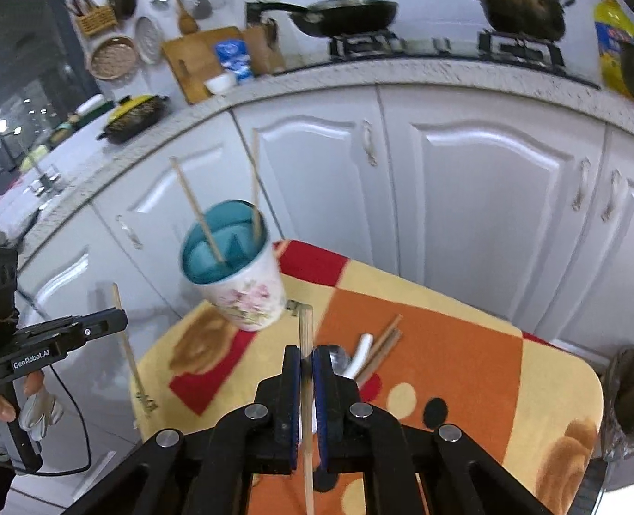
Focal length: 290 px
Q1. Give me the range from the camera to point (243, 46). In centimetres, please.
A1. It's roughly 81.6 centimetres from the lens.

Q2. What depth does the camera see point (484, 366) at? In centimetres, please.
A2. Roughly 26.0 centimetres from the viewpoint.

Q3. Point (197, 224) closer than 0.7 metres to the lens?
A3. yes

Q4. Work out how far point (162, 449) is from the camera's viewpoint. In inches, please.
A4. Point (162, 449) sits about 2.1 inches away.

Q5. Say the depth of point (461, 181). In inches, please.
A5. Its depth is about 20.1 inches.

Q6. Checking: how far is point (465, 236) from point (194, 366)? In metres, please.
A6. Estimated: 0.599 metres.

